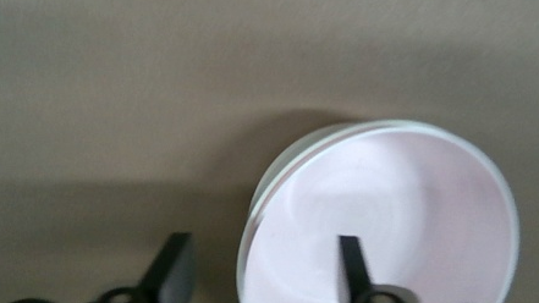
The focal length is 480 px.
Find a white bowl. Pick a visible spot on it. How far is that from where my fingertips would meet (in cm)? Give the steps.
Where the fingertips would meet: pixel (263, 278), depth ≈ 16.4 cm
White bowl: pixel (427, 203), depth ≈ 22.6 cm
Ahead = object depth - fingertip depth = 22.6 - 16.4 = 6.2 cm
Right of the fingertips ≈ 7.4 cm
Down from the fingertips ≈ -1.2 cm
Total distance = sqrt(ahead^2 + right^2 + down^2) = sqrt(6.2^2 + 7.4^2 + (-1.2)^2) = 9.7 cm
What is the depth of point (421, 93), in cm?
23.1
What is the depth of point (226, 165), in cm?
21.5
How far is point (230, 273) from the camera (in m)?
0.225
